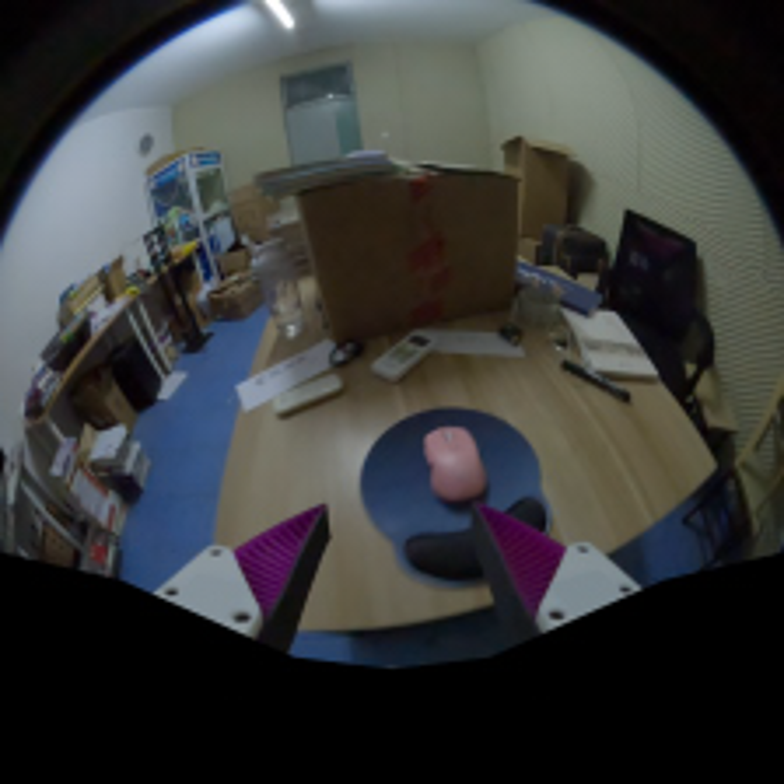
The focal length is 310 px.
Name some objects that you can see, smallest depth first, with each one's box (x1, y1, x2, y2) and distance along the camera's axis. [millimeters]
1. pink computer mouse: [424, 427, 486, 500]; 341 mm
2. dark blue mouse pad: [360, 410, 550, 588]; 356 mm
3. white remote control: [273, 374, 343, 416]; 499 mm
4. cardboard box: [298, 172, 518, 343]; 504 mm
5. open notebook: [560, 308, 658, 378]; 513 mm
6. white remote control: [371, 332, 434, 382]; 547 mm
7. white paper sheet: [238, 340, 332, 413]; 548 mm
8. white paper sheet: [416, 329, 525, 357]; 584 mm
9. glass cup: [266, 276, 304, 340]; 612 mm
10. cardboard box: [500, 136, 570, 238]; 1501 mm
11. cardboard box: [518, 238, 542, 266]; 1828 mm
12. cardboard box: [210, 273, 262, 318]; 2372 mm
13. cardboard box: [228, 186, 280, 245]; 2585 mm
14. cardboard box: [217, 248, 252, 276]; 2675 mm

